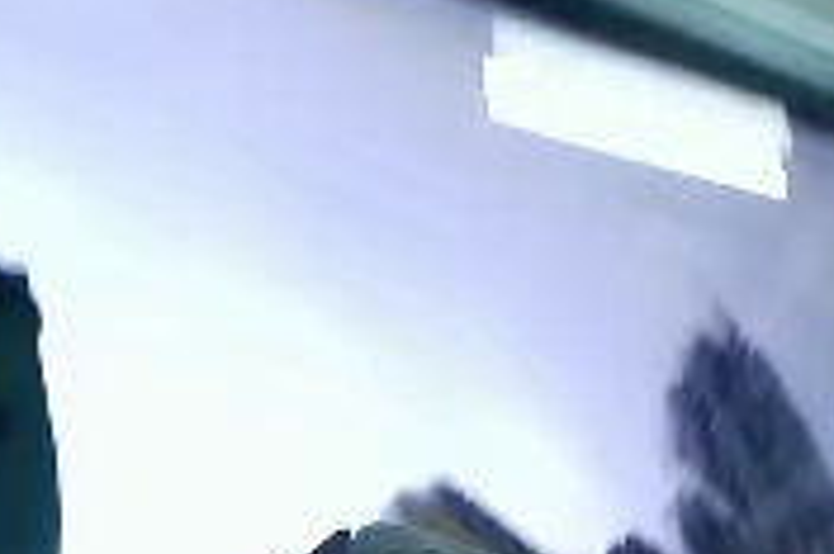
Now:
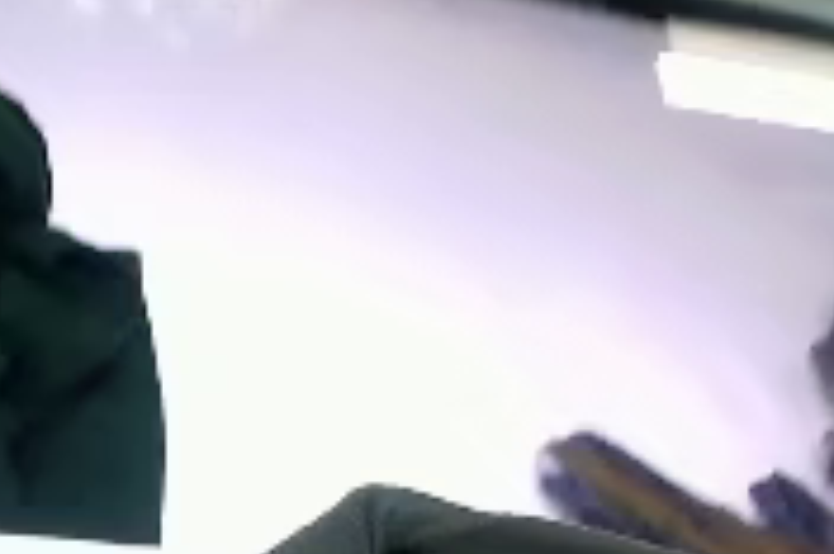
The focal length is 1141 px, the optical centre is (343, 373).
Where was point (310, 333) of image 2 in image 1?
[171, 312]
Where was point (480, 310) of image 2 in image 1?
[343, 292]
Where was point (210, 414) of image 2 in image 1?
[67, 396]
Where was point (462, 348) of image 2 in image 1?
[326, 331]
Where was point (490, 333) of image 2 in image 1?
[353, 317]
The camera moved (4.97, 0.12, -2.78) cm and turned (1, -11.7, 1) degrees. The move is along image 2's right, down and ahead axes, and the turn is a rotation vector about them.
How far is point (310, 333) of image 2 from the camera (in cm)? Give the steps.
Same point in image 1: (171, 312)
Lens distortion: small
Without the rotation = (171, 312) rotated by (-1, 11.7, -1) degrees = (405, 333)
Shift in x = 405 - 310 = 95 px
Pixels from centre = 405 - 343 = 62 px
Depth = (focal length * move right - pixels from centre * move ahead) / shift = (1141 * 4.97 - 62 * (-2.78)) / 95 = (5670.77 - (-172.36)) / 95 = 5843.13 / 95 = 61.5 cm
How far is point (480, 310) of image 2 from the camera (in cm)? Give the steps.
Same point in image 1: (343, 292)
Lens distortion: small
Without the rotation = (343, 292) rotated by (-1, 11.7, -1) degrees = (578, 309)
Shift in x = 578 - 480 = 98 px
Pixels from centre = 578 - 343 = 235 px
Depth = (focal length * move right - pixels from centre * move ahead) / shift = (1141 * 4.97 - 235 * (-2.78)) / 98 = (5670.77 - (-653.3)) / 98 = 6324.07 / 98 = 64.5 cm
